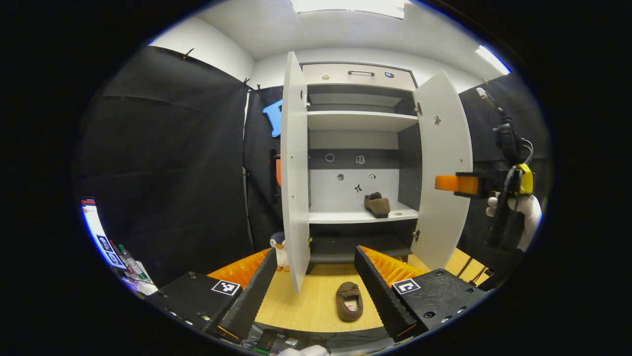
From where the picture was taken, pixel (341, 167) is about eighty-four centimetres away.
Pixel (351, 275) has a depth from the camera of fifty-four centimetres.
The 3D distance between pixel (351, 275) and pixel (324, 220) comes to thirty-one centimetres.
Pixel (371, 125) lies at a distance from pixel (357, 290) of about seventy-nine centimetres.
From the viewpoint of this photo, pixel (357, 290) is thirty-nine centimetres away.
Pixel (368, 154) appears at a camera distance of eighty-three centimetres.
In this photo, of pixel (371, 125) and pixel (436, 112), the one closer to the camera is pixel (436, 112).
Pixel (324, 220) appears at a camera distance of fifty-seven centimetres.
